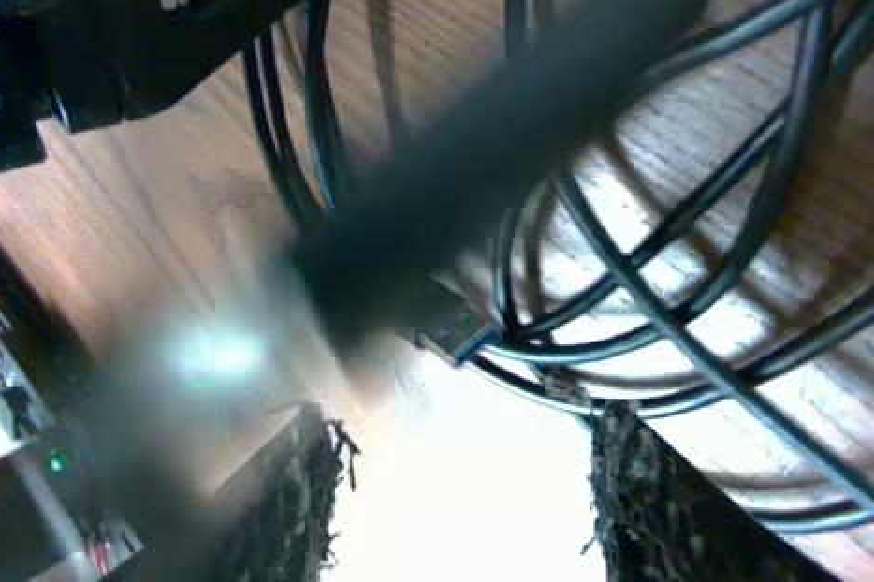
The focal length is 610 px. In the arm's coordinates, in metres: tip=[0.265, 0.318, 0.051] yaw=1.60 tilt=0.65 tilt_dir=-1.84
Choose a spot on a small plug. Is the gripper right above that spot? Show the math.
Small plug: at (455, 337)
Spot straight below the gripper: (599, 343)
Gap right in the picture ~ -0.040 m
Gap up in the picture ~ -0.008 m
Picture right, in the arm's axes = (cos(yaw), sin(yaw)) = (cos(1.60), sin(1.60)) = (-0.029, 1.000)
Picture up, in the arm's axes = (-sin(yaw), cos(yaw)) = (-1.000, -0.029)
Move = gap right * picture right + gap up * picture up = -0.040 * (-0.029, 1.000) + (-0.008) * (-1.000, -0.029) = (0.009, -0.040) m
Target = tip + move = (0.265, 0.318) + (0.009, -0.040) = (0.274, 0.278) m
Length of the move = sqrt(0.009**2 + (-0.040)**2) = 0.041 m
Lined up (within 0.02 m)? 0.041 >= 0.02, so no
